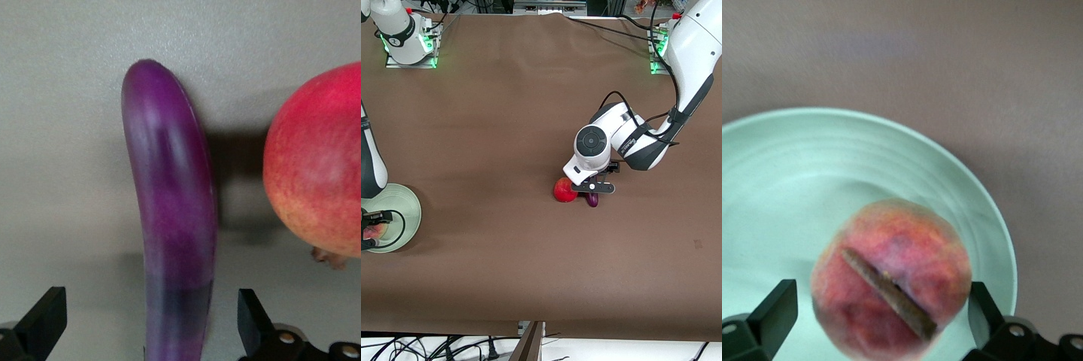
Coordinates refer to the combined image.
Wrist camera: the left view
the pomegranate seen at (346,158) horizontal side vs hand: Right.
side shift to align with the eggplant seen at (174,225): Right: 1.2 centimeters.
